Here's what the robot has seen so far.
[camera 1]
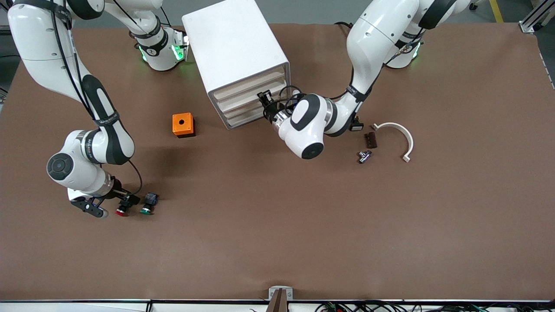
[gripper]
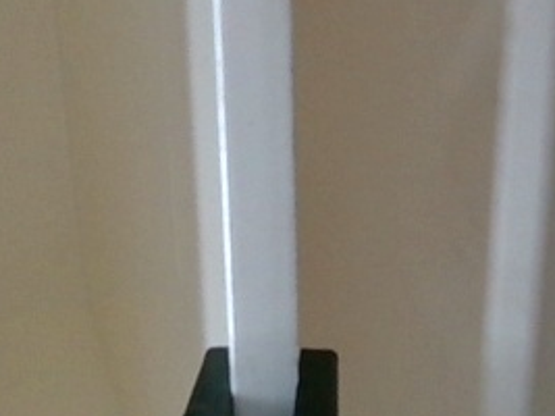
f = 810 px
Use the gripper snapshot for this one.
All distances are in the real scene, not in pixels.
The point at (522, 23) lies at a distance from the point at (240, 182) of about 7.7 cm.
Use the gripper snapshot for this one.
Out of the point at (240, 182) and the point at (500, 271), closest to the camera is the point at (240, 182).
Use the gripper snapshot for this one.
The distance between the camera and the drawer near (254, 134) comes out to 12.6 cm.
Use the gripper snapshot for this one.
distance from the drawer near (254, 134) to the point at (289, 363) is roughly 4.2 cm
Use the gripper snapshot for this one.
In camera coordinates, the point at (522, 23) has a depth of 16.6 cm.
